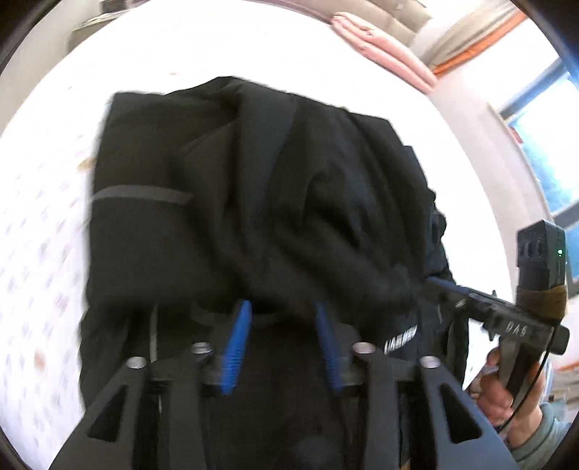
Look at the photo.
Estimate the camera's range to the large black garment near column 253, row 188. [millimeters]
About 143 millimeters.
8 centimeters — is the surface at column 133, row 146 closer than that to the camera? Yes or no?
No.
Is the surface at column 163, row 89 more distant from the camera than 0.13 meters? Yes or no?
Yes.
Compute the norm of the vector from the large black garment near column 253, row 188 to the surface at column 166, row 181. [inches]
About 3.0 inches.
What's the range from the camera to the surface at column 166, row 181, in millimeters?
About 156 millimeters.
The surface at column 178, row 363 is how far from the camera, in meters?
About 0.064 meters.
